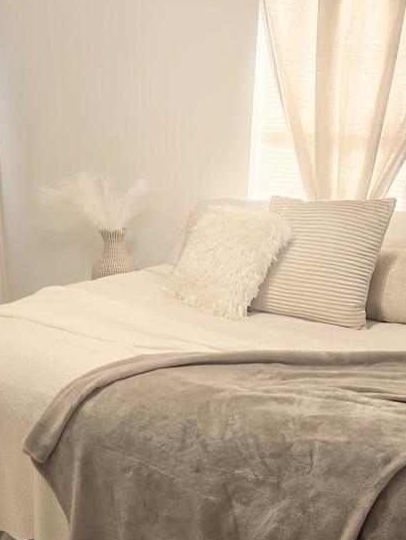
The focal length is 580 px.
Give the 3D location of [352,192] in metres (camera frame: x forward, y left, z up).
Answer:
(2.50, -0.64, 0.33)

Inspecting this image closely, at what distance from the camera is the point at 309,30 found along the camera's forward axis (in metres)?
2.55

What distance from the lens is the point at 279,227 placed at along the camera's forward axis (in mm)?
2167

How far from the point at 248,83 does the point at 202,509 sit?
2.11 meters

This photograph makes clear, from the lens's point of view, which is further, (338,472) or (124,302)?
(124,302)

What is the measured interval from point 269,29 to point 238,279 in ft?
4.00

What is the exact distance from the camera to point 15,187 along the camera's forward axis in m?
3.71

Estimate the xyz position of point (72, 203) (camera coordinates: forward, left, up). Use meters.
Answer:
(3.47, 0.77, 0.39)

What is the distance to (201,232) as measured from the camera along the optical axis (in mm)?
2334

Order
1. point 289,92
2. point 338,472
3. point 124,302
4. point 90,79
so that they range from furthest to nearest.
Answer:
point 90,79, point 289,92, point 124,302, point 338,472

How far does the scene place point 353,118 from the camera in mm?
2459

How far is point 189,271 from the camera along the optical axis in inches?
88.1

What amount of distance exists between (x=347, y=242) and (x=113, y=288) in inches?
36.4

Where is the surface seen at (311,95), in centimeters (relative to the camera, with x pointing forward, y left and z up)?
(258, -47, 75)

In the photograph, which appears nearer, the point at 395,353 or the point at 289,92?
the point at 395,353

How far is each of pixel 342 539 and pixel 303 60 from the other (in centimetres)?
209

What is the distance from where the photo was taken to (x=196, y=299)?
2167 mm

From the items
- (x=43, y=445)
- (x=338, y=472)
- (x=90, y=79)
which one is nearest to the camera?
(x=338, y=472)

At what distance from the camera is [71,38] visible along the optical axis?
10.8 ft

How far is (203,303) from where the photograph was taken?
214 centimetres

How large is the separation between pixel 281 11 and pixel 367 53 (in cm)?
45

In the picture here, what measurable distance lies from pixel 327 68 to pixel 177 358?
5.05 feet
